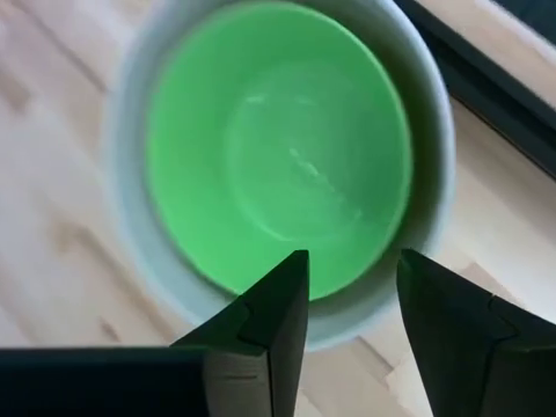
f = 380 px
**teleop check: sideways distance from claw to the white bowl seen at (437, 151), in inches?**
I need to move sideways to line up with the white bowl seen at (437, 151), and the move is 1.0 in right.

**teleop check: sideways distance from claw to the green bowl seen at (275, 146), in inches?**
I need to move sideways to line up with the green bowl seen at (275, 146), and the move is 1.5 in left.

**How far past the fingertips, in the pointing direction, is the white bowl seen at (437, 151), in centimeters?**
Only counting the approach direction, the white bowl seen at (437, 151) is forward of the fingertip plane by 2.3 cm.

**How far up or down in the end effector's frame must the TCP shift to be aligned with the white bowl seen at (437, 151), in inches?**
The up/down offset of the white bowl seen at (437, 151) from the tool axis, in the gripper's own frame, is 1.2 in up.

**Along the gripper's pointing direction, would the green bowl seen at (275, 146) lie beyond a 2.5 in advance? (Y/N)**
Y.

